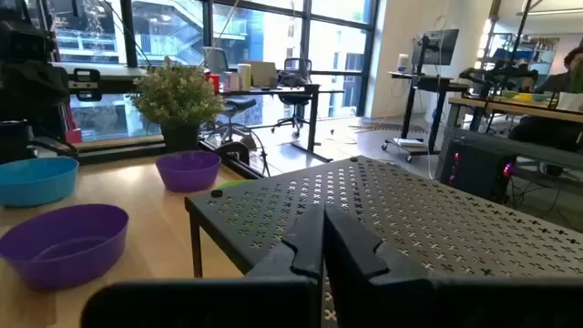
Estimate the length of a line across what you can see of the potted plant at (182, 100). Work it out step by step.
Real size: about 14.3 cm
Endpoints: (154, 122), (208, 82)
Size in pixels = sqrt((208 - 154)^2 + (122 - 82)^2) = 67 px
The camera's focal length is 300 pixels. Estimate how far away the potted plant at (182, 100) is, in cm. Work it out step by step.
Distance = focal length * real size / size in pixels = 300 * 14.3 / 67 = 64.0 cm
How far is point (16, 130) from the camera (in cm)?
54.9
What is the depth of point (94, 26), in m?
2.803
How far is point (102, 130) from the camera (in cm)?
291.7
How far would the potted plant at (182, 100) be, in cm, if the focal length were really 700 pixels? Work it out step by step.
Distance = focal length * real size / size in pixels = 700 * 14.3 / 67 = 149.4 cm
